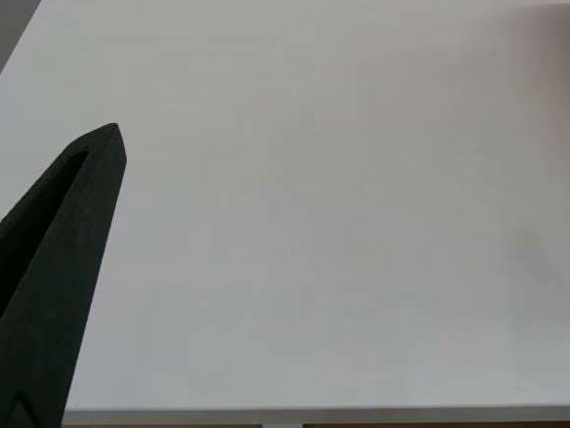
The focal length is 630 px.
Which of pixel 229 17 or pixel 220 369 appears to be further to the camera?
pixel 229 17

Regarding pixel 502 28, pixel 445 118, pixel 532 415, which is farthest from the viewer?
pixel 502 28

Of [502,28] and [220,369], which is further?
[502,28]

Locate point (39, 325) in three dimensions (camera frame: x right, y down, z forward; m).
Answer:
(-0.031, 0.014, 0.084)

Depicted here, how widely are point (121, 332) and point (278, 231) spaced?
3.68 inches

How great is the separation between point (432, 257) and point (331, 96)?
0.137 meters

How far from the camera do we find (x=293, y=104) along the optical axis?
404mm

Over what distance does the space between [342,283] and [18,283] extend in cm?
23.7

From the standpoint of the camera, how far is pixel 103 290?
330 millimetres

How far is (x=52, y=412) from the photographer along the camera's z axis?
0.290ft

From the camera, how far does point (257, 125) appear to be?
39.4cm

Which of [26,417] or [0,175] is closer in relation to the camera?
[26,417]

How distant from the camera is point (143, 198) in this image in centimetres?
36.5

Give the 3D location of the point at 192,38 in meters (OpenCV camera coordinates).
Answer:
(-0.067, -0.129, 0.458)

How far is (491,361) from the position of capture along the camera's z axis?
28.2 centimetres

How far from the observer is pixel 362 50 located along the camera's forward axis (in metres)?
0.430

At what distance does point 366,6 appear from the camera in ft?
1.521

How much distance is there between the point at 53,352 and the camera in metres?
0.088

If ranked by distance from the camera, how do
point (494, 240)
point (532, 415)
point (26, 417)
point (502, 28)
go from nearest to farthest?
point (26, 417), point (532, 415), point (494, 240), point (502, 28)

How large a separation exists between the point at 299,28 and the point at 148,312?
9.45 inches

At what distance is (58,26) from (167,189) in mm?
201

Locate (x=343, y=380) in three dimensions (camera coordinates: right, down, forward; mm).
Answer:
(26, 74, 286)

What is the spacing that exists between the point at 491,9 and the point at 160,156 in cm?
26.2
